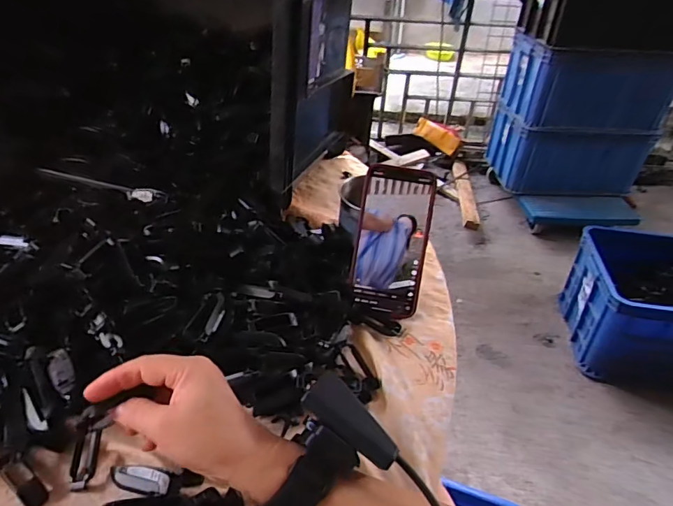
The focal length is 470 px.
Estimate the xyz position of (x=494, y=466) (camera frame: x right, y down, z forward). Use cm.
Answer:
(43.0, 58.0, 127.4)

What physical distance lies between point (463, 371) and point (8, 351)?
1.379 m

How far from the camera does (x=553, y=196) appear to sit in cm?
211.9

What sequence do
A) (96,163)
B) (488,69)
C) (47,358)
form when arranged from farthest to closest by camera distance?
(488,69)
(96,163)
(47,358)

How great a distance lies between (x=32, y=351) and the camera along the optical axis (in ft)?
1.300

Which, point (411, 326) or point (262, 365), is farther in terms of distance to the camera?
point (411, 326)

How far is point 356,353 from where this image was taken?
0.457 metres

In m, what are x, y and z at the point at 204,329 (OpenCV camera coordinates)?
(-0.118, 0.068, 0.418)

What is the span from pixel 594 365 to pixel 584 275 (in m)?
0.309

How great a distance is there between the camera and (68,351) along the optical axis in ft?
1.290

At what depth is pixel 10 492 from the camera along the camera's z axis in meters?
0.347

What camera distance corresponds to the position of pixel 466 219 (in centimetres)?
216.7

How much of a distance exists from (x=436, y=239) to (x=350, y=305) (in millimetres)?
1683

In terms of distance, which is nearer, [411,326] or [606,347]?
[411,326]

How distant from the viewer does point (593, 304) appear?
5.172 feet

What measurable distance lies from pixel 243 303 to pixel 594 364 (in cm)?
149.3

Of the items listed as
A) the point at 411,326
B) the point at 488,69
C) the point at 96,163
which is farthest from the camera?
the point at 488,69

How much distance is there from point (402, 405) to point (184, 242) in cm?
26.2

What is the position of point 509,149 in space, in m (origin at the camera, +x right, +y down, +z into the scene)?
(0.815, -0.486, 2.209)

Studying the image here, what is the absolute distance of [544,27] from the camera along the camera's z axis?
5.998ft

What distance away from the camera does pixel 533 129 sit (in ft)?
6.535

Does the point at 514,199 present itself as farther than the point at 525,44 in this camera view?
Yes

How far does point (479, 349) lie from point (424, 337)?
1183 millimetres
